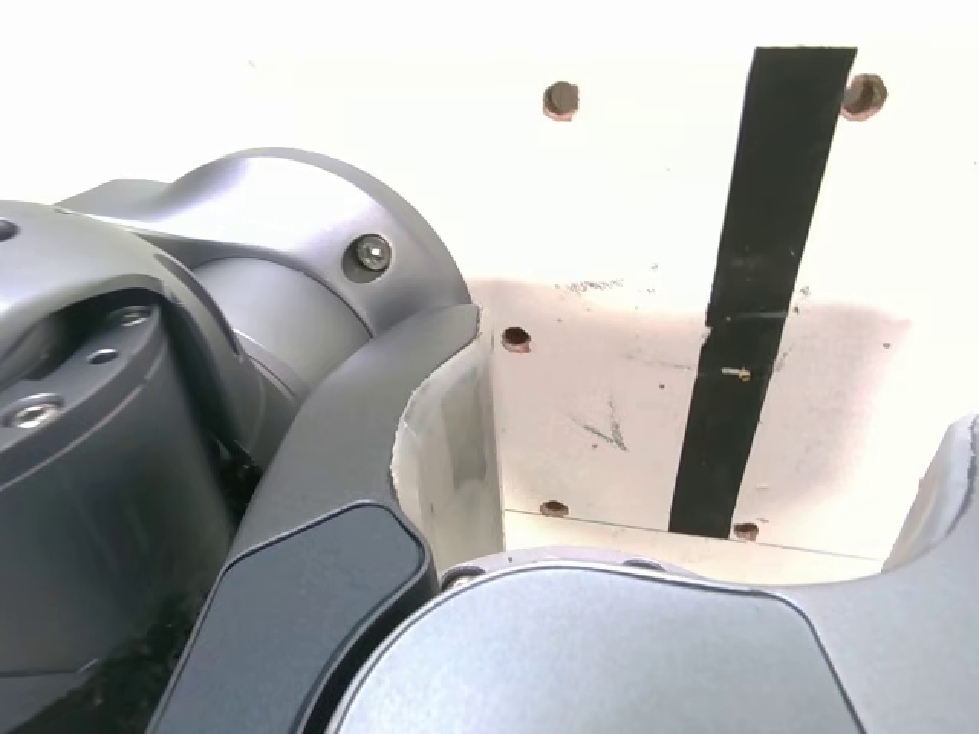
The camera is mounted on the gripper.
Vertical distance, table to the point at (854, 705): 0.120 m
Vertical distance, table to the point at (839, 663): 0.116 m
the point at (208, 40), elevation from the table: 0.000 m
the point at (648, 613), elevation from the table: 0.115 m
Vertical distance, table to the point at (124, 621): 0.112 m
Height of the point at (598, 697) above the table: 0.123 m
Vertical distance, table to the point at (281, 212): 0.017 m
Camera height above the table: 0.150 m
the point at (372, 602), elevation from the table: 0.115 m
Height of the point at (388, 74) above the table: 0.000 m
